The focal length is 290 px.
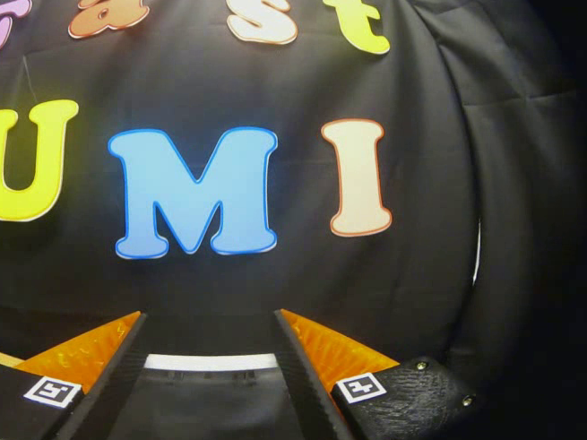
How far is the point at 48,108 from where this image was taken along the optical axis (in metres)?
0.39

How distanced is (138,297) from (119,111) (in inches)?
17.18

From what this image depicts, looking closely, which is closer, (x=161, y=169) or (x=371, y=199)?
(x=161, y=169)

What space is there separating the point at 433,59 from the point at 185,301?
39.69 inches

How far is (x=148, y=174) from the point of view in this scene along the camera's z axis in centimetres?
48.1

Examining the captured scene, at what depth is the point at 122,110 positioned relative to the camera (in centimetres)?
46.2

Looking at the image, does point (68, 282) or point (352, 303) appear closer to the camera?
point (68, 282)

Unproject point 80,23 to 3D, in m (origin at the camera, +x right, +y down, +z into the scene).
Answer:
(-0.457, -0.524, 0.376)

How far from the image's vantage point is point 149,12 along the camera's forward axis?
45.9 centimetres

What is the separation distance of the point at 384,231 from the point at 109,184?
0.60 metres

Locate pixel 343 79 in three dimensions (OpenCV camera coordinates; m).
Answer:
(0.143, -0.372, 0.616)

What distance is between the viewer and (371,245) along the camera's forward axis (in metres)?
0.64

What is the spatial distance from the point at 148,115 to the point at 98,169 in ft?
0.53

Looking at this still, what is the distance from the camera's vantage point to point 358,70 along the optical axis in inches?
24.90

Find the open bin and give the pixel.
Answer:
[201,410]

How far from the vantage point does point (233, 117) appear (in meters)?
0.53

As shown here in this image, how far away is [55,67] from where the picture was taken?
379mm

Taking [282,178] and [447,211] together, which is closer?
[282,178]
